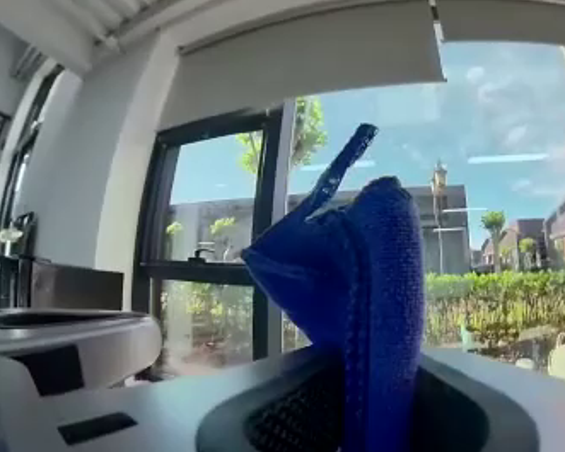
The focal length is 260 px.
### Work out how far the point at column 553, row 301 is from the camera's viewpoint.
695 mm

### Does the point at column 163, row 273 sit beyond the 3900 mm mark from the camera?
no

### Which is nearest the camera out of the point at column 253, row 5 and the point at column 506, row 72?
the point at column 506, row 72

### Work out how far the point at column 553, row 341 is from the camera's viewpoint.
685 mm

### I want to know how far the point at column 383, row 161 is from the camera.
1094 mm

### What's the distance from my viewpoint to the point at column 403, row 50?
988 mm

